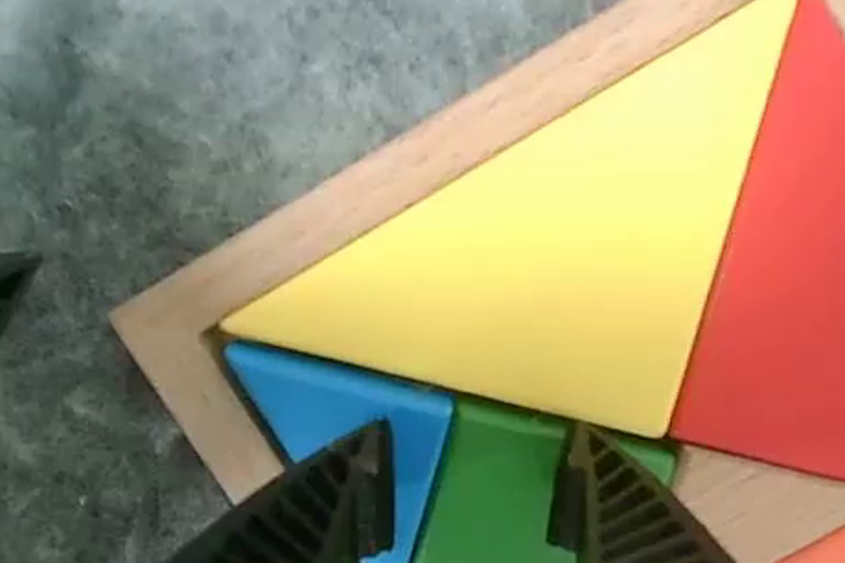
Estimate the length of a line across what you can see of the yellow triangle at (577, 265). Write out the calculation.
Physical size ≈ 4.7 cm
Edge pixels: (508, 150), (669, 416)
Size in the image = √((669 − 508)² + (416 − 150)²) = 311 px
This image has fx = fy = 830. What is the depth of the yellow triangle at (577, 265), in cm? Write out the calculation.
Depth = focal length × physical size / size in the image = 830 × 4.7 / 311 = 12.5 cm
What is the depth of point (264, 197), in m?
0.131
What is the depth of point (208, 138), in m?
0.130
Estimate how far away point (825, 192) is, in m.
0.122
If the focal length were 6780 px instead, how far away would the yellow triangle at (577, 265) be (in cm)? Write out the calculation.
Depth = focal length × physical size / size in the image = 6780 × 4.7 / 311 = 102.5 cm
